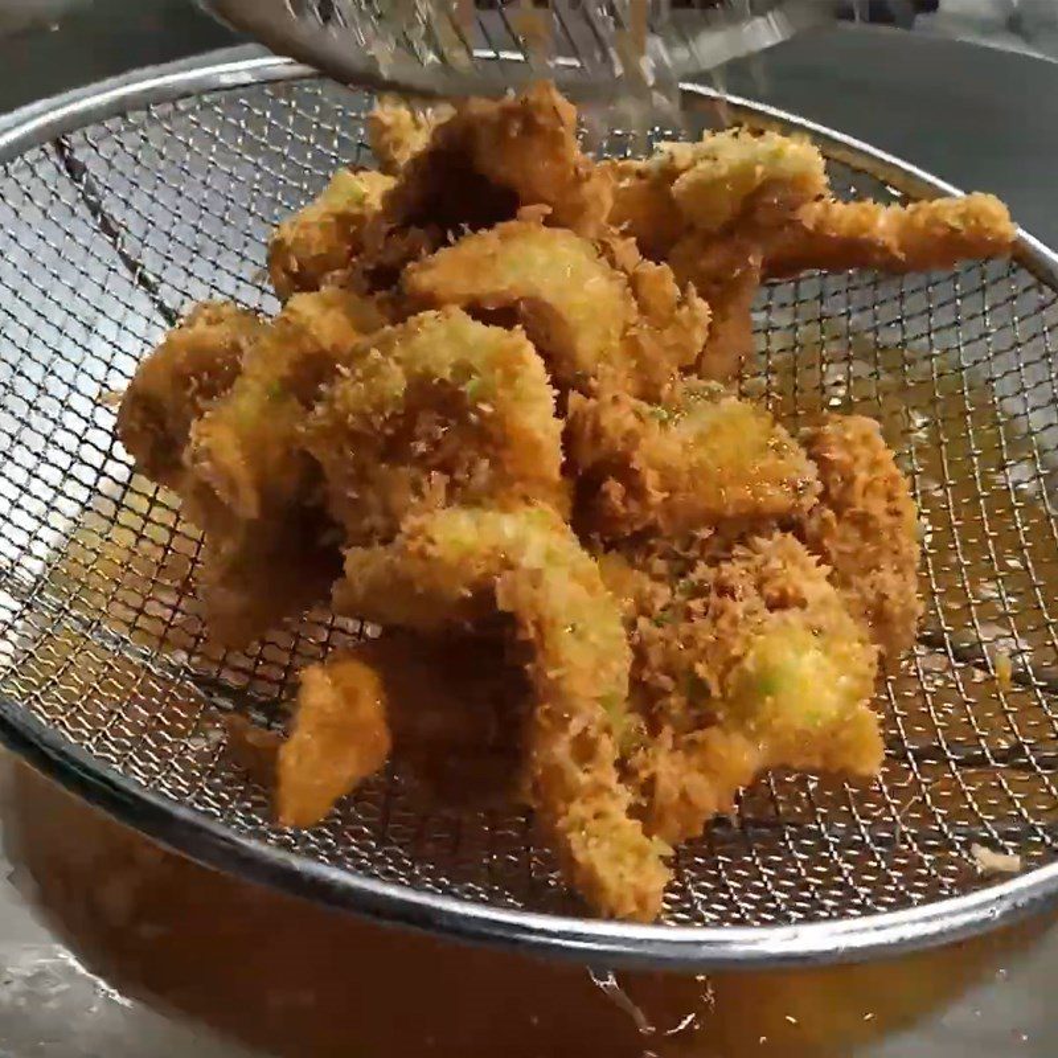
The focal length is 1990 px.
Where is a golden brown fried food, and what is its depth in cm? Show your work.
Pixel: (557, 669)
Edges: (442, 511), (660, 899)
Span in pixels = sqrt((660 - 442)^2 + (899 - 511)^2) = 445 px
Real span: about 9.0 cm
Depth = focal length * real span / span in pixels = 1990 * 9.0 / 445 = 40.2 cm
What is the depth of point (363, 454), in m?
0.428
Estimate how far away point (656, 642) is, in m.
0.430
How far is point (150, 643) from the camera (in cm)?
51.5
